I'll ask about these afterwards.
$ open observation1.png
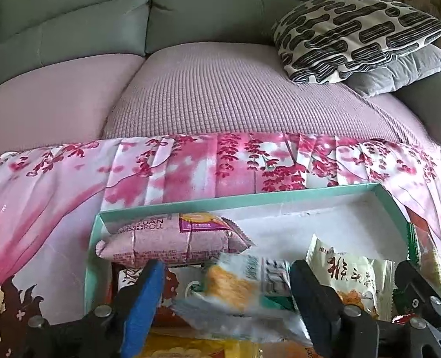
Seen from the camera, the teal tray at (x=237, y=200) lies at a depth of 20.6 centimetres.
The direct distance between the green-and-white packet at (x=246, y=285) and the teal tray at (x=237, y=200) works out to 11.0 centimetres.
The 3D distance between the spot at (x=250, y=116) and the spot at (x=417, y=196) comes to 28.1 centimetres.
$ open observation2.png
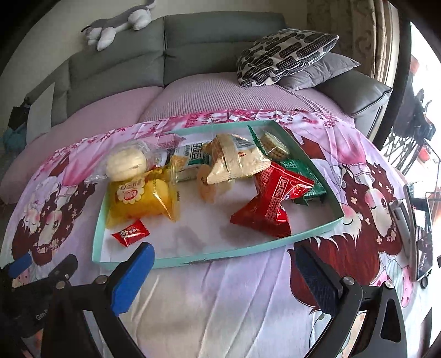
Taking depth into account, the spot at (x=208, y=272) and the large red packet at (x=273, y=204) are 9.5 centimetres apart.
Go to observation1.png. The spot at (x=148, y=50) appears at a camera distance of 75.2 centimetres.
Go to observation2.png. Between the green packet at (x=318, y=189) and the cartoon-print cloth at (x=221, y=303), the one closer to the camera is the cartoon-print cloth.
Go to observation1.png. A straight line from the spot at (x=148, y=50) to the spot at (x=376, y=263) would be 88.6 centimetres long.
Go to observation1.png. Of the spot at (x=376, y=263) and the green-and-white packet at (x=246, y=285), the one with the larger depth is the spot at (x=376, y=263).
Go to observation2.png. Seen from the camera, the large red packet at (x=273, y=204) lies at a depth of 15.8 centimetres.
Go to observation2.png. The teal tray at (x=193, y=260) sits 15.0 centimetres from the camera.
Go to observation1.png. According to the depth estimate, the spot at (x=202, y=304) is 9.3 centimetres from the camera.
